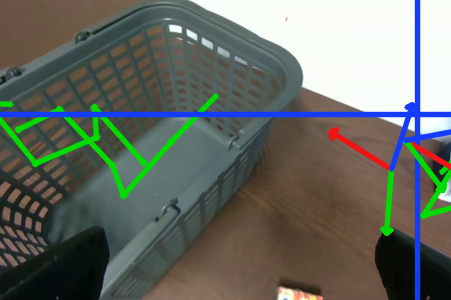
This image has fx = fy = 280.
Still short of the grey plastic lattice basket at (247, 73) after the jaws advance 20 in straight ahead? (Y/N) N
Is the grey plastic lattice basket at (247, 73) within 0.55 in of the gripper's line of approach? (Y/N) N
